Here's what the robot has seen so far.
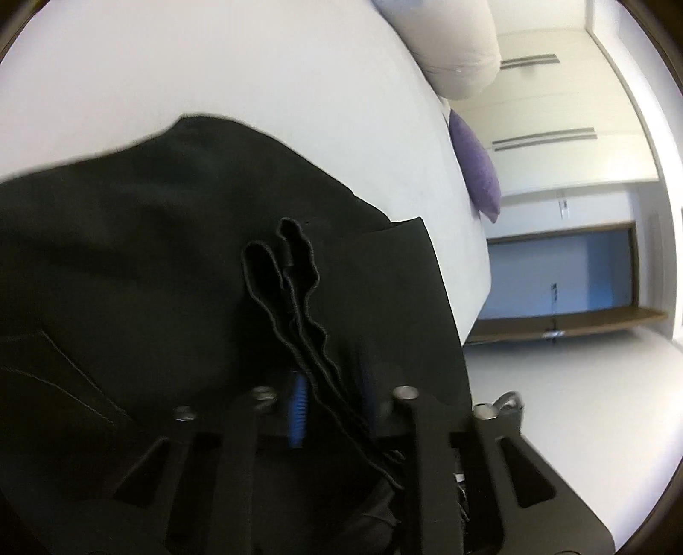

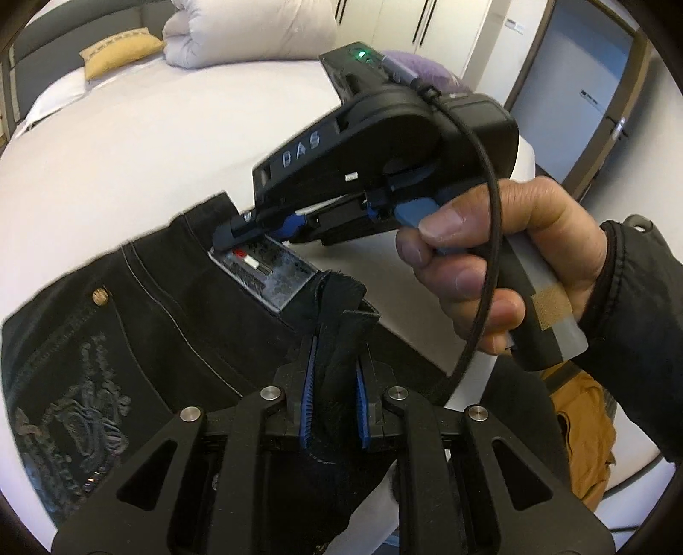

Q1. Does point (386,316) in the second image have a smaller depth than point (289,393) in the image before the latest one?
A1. No

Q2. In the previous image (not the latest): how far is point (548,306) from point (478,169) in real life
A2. Approx. 2374 millimetres

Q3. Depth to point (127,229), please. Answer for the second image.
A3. Approx. 230 millimetres

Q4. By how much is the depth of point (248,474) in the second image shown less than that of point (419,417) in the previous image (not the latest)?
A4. 26 millimetres

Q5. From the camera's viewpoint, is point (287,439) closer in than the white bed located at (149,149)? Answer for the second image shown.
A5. Yes

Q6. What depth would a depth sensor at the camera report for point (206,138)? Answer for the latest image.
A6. Approx. 361 millimetres

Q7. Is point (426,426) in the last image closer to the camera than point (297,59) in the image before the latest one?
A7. Yes

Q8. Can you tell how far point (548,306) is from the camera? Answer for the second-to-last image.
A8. Approx. 2170 millimetres

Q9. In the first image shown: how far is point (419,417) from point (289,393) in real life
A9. Approx. 45 millimetres

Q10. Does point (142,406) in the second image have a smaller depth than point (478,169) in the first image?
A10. Yes

